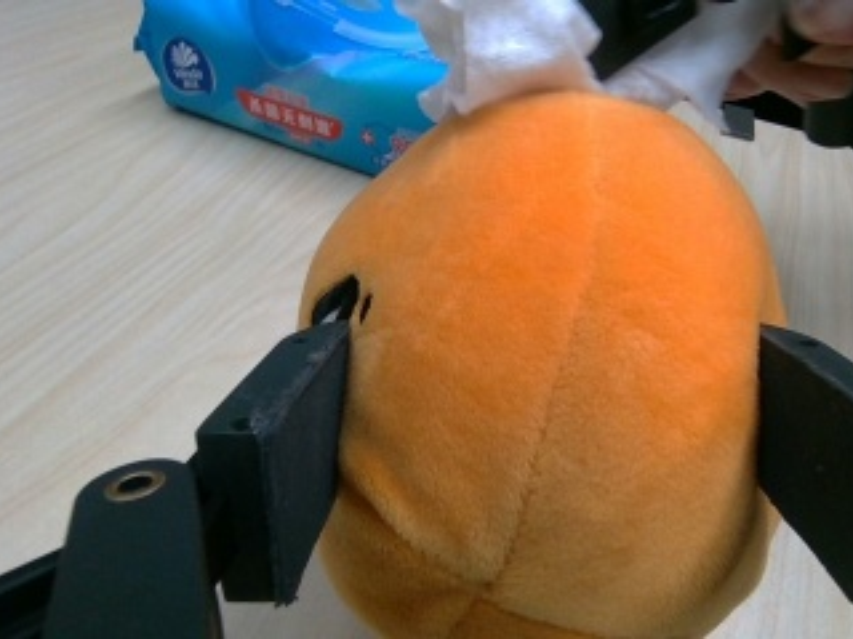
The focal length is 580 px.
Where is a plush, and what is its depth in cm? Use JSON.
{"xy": [553, 512], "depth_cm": 7.2}
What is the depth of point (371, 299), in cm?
8.9
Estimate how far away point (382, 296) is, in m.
0.087
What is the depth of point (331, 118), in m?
0.276
